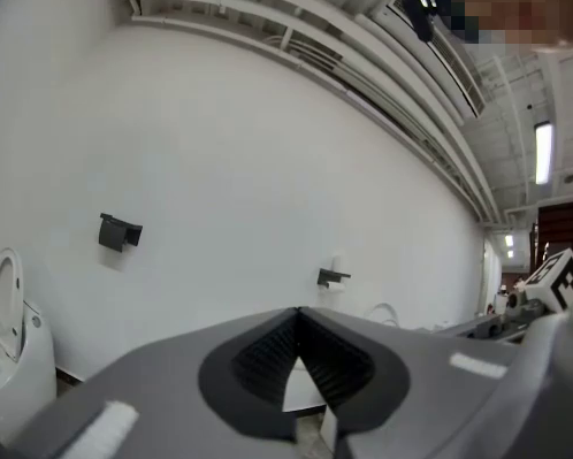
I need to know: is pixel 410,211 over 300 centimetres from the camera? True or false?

false

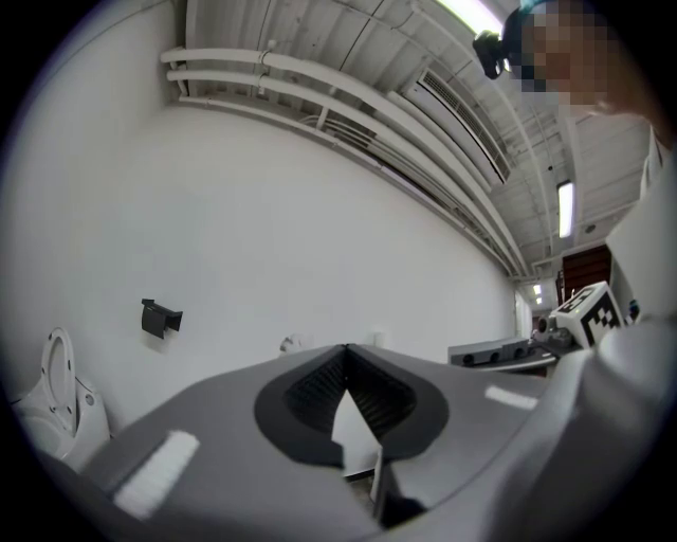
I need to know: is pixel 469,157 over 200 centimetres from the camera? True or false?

false

